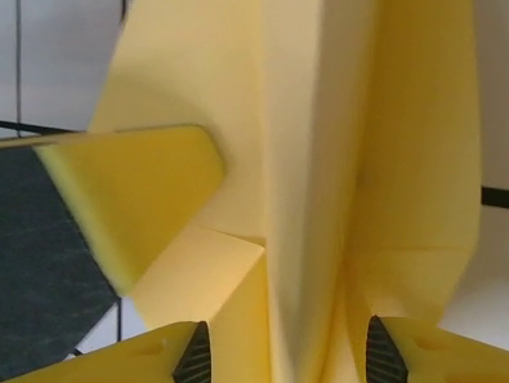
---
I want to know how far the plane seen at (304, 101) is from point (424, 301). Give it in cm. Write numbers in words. five centimetres
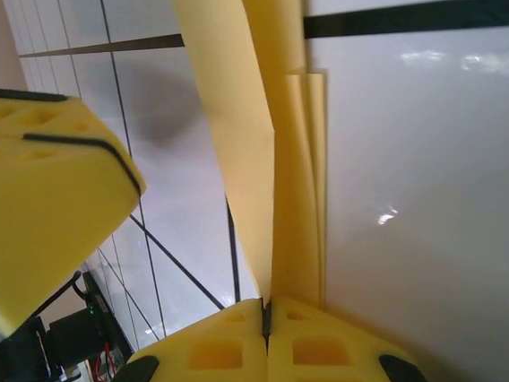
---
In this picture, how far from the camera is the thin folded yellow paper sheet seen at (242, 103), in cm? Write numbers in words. nine centimetres
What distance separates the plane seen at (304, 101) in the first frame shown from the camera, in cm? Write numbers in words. ten centimetres
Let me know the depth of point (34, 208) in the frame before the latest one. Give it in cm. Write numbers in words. ten centimetres
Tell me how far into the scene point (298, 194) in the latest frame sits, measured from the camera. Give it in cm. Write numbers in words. eight centimetres
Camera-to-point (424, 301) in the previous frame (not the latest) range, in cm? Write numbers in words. eleven centimetres
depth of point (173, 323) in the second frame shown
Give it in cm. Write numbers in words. twenty-one centimetres
